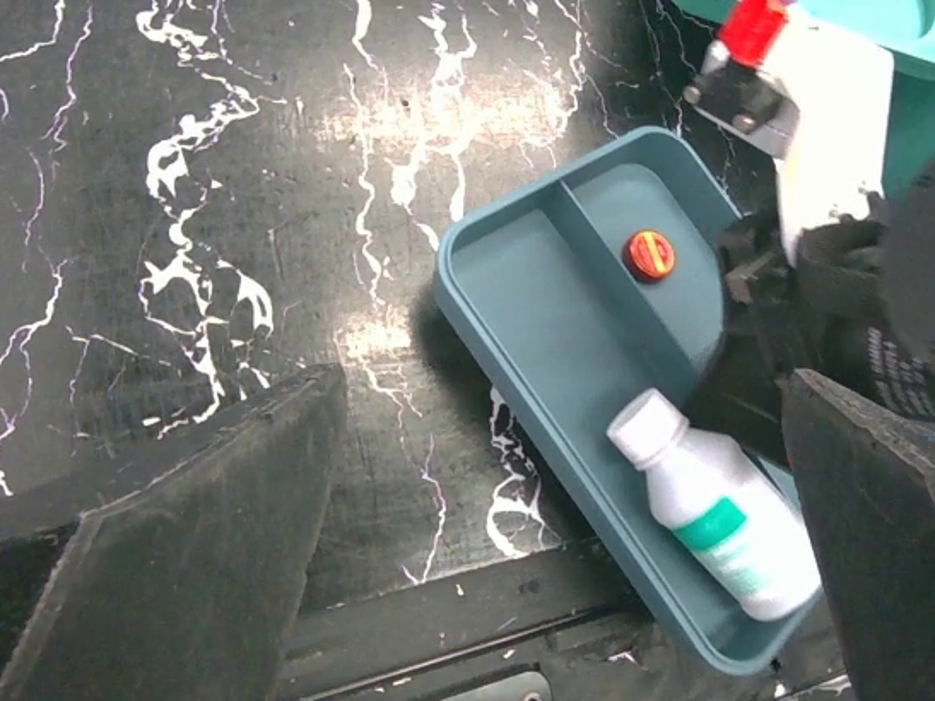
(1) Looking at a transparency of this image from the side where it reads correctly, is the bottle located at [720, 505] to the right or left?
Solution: Right
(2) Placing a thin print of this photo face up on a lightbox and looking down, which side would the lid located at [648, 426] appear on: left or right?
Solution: Right
